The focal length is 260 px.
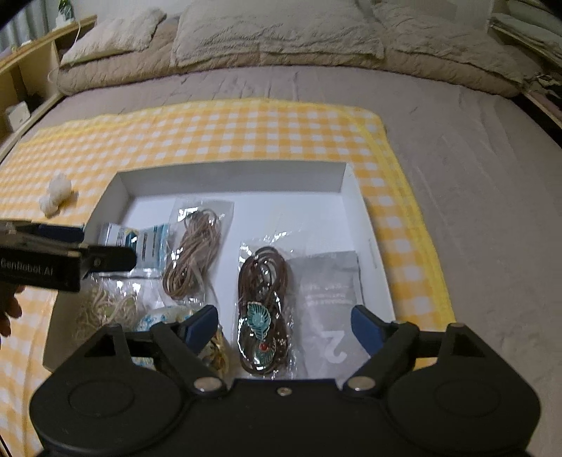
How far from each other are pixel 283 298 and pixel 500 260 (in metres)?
0.313

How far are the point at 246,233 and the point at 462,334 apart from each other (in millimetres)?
253

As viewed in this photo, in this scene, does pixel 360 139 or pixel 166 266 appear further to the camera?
pixel 360 139

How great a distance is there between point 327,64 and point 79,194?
0.769m

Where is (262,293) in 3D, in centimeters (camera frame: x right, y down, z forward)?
(-2.2, 4.4, 23.6)

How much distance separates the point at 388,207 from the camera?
1.086ft

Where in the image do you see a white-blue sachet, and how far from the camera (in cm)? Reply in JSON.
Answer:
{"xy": [143, 242], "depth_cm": 26.1}

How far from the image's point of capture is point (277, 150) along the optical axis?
0.399 metres

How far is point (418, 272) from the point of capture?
0.892 feet

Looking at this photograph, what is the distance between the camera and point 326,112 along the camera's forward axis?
472 mm

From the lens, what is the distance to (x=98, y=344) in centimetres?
6.7

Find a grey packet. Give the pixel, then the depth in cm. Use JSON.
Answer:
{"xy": [330, 298], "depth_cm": 23.0}

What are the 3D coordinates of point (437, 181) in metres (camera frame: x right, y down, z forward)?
(0.248, -0.105, 0.372)

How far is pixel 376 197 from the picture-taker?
343mm

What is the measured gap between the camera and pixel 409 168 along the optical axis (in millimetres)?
387

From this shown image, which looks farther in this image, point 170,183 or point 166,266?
point 170,183

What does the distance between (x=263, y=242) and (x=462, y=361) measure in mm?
249

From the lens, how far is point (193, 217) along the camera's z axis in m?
0.301

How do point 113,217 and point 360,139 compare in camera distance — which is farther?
point 360,139

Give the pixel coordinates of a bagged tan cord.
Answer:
(193, 257)

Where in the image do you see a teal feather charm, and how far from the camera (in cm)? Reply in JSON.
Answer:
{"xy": [259, 321], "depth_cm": 21.8}

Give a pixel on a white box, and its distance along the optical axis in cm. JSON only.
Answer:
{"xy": [231, 178], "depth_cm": 32.1}
